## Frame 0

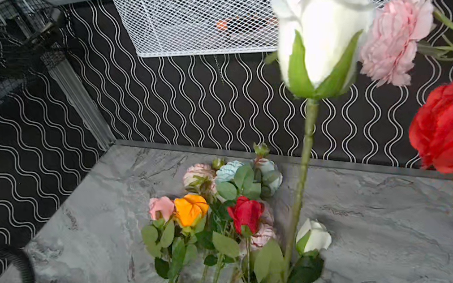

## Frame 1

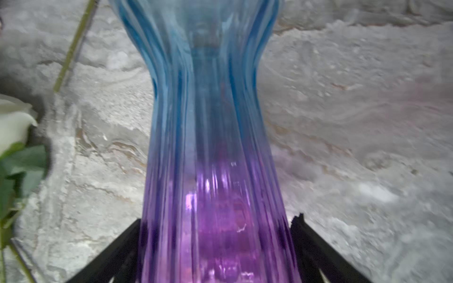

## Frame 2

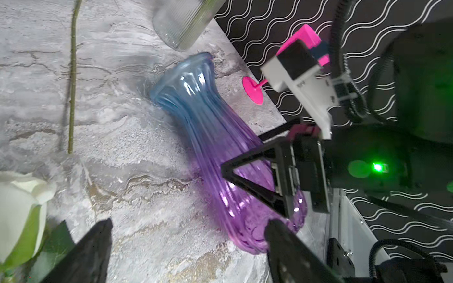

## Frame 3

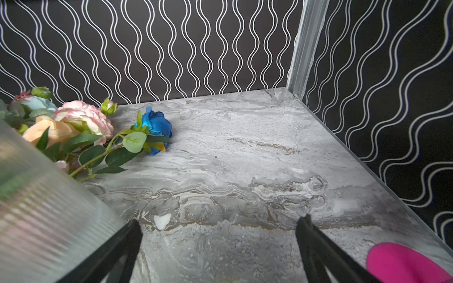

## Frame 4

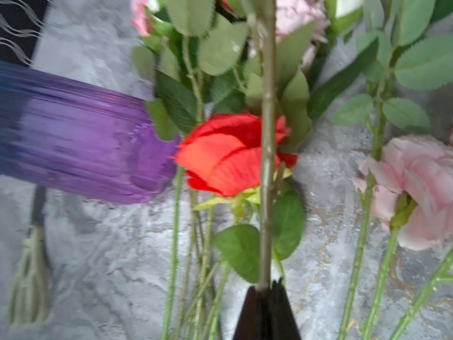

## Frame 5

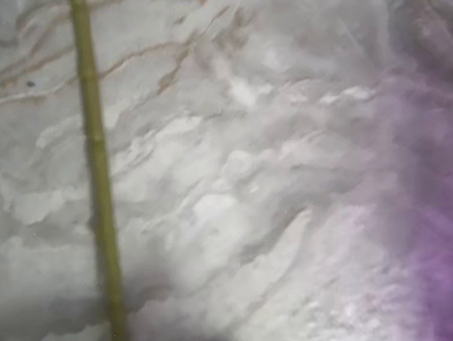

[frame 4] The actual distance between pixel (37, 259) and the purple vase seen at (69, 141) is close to 10 inches.
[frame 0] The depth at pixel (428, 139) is 9 inches.
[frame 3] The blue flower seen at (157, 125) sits 10 inches from the camera.
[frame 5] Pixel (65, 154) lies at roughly 4 inches from the camera.
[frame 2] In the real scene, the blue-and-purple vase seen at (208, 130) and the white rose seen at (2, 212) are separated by 8 inches, point to point.
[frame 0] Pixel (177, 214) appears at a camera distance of 23 inches.
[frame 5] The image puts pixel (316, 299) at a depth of 4 inches.
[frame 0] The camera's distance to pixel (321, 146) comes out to 26 inches.
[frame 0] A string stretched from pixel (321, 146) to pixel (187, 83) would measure 13 inches.
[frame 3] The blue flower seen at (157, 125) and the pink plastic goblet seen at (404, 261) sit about 13 inches from each other.
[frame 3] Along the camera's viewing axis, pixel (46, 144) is 9 inches out.
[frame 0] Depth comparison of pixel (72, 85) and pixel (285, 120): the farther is pixel (72, 85).
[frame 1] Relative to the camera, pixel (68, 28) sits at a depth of 6 inches.
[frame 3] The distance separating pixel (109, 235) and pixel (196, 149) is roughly 6 inches.
